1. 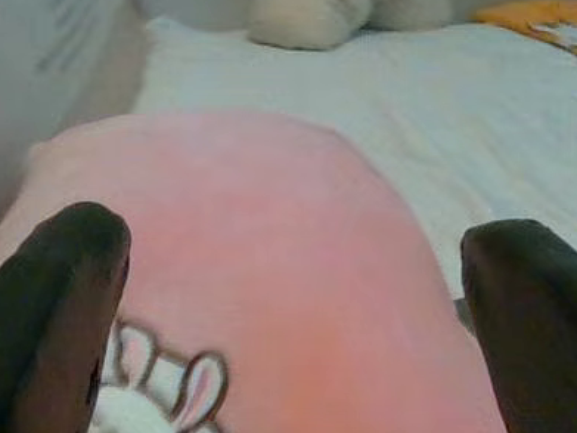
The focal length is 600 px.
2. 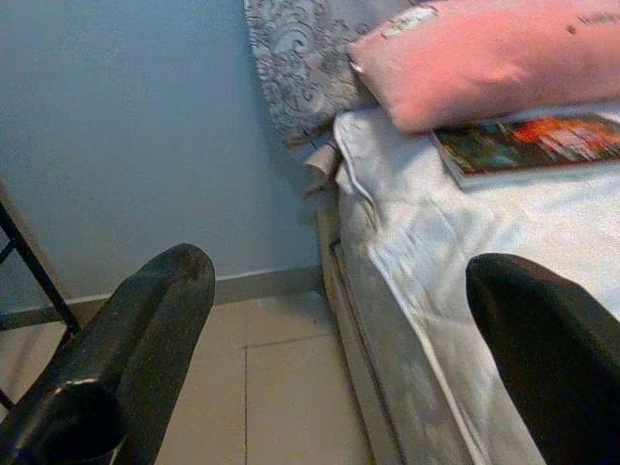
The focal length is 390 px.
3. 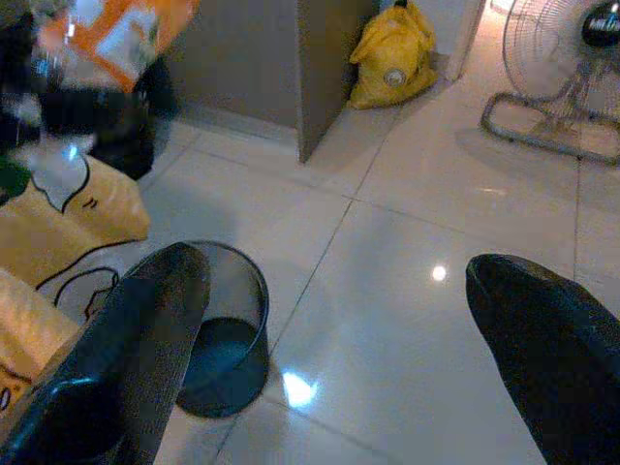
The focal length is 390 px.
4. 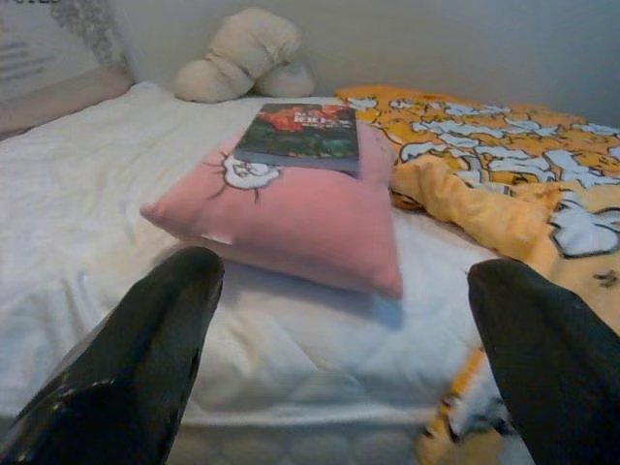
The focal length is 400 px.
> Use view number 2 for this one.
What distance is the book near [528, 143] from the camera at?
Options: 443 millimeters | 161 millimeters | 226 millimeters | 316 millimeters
443 millimeters
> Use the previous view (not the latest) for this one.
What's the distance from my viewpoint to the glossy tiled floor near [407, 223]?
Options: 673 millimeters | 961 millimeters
961 millimeters
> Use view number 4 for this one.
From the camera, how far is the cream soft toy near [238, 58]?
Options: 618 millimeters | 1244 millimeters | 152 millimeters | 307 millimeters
1244 millimeters
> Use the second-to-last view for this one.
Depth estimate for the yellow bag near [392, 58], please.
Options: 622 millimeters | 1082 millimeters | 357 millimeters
1082 millimeters
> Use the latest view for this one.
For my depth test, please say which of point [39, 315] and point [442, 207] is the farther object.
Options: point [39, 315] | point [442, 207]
point [442, 207]
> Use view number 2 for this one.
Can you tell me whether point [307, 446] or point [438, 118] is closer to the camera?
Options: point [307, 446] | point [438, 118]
point [438, 118]
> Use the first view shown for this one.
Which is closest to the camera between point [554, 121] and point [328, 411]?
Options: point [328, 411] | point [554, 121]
point [328, 411]
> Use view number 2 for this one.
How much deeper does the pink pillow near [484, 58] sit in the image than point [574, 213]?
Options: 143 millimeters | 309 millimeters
143 millimeters
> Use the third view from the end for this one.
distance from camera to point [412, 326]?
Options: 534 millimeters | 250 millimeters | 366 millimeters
366 millimeters
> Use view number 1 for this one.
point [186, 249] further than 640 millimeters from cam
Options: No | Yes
No
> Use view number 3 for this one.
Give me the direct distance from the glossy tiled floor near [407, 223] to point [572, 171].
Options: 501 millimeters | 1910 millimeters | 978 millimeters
501 millimeters
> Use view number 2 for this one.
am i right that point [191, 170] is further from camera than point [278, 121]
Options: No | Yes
Yes
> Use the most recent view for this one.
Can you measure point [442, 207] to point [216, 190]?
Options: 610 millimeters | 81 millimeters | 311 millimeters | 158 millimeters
311 millimeters
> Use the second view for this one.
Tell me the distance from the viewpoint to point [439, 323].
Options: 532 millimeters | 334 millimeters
334 millimeters
